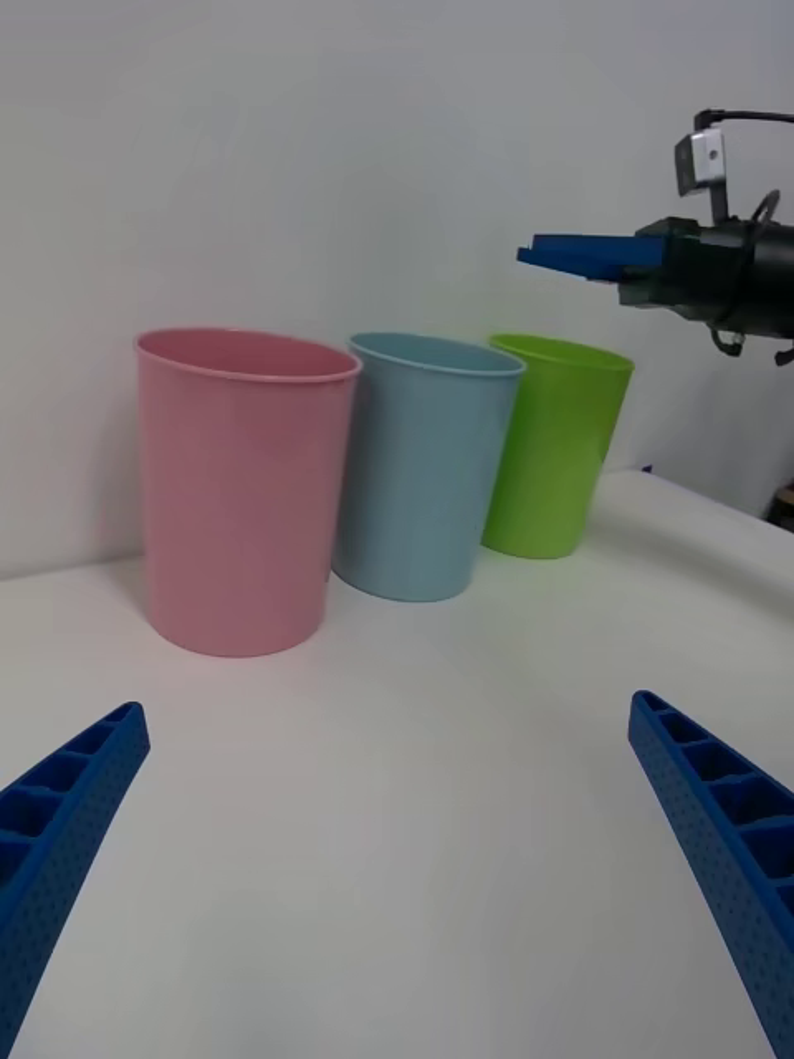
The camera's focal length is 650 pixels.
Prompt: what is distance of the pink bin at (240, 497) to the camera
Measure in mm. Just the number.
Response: 414

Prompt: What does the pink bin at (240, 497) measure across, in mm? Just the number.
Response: 134

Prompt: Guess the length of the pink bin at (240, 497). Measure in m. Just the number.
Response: 0.255

